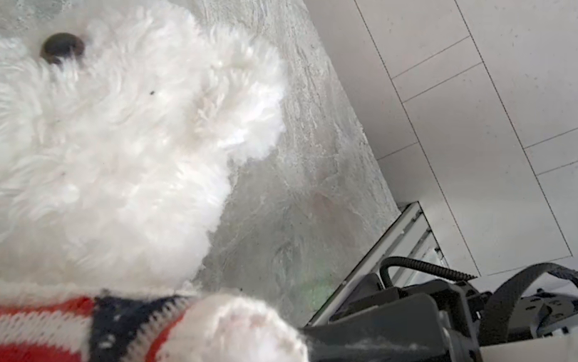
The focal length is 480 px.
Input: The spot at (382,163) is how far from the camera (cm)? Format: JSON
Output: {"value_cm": 78.5}
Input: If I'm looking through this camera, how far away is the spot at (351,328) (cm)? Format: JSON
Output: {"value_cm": 16.2}
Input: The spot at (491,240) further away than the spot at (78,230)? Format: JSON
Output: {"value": true}
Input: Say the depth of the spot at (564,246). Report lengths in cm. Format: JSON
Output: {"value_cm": 69.5}
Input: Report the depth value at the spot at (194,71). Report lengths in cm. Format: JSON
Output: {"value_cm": 16.4}
